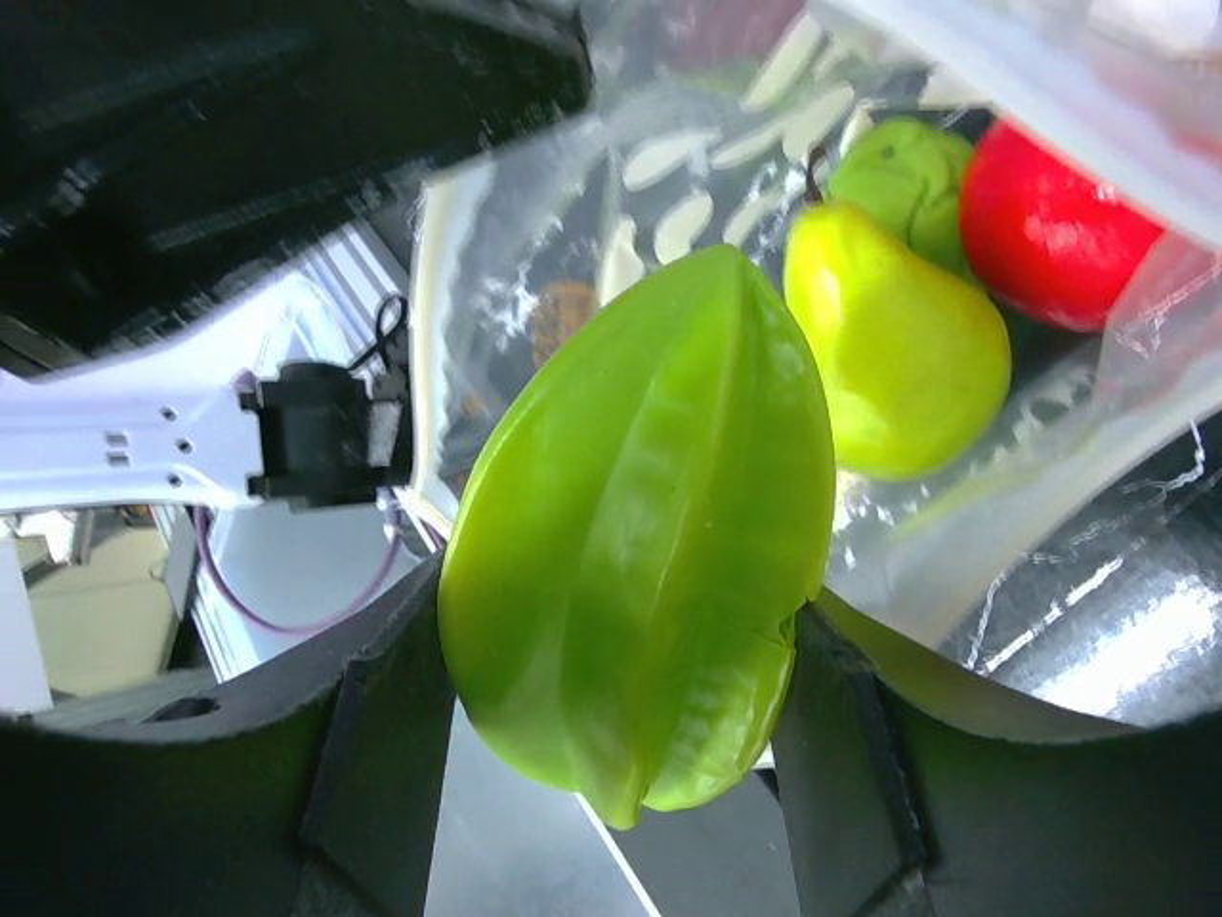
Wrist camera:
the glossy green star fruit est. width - 0.055 m
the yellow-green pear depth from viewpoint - 0.224 m
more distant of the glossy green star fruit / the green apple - The green apple
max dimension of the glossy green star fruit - 0.086 m
